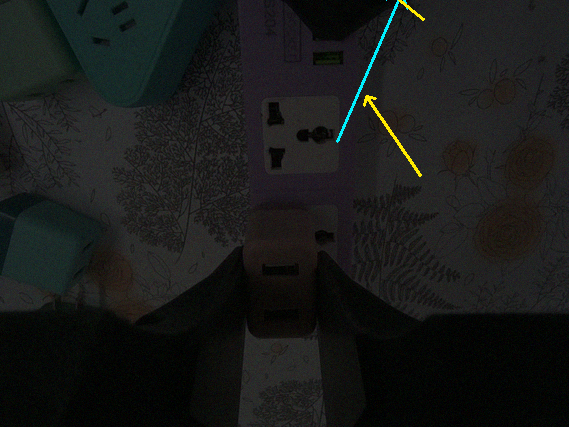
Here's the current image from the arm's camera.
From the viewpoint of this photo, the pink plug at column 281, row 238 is 12 cm away.
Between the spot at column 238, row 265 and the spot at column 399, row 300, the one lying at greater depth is the spot at column 399, row 300.
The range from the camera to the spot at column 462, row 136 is 19 cm.
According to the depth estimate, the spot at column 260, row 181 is 16 cm from the camera.
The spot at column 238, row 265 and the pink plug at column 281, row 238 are 2 cm apart.
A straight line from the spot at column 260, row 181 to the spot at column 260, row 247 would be 5 cm long.
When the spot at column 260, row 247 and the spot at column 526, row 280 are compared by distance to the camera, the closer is the spot at column 260, row 247.
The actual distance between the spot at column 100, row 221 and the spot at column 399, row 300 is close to 19 cm.
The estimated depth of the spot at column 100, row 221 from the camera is 20 cm.
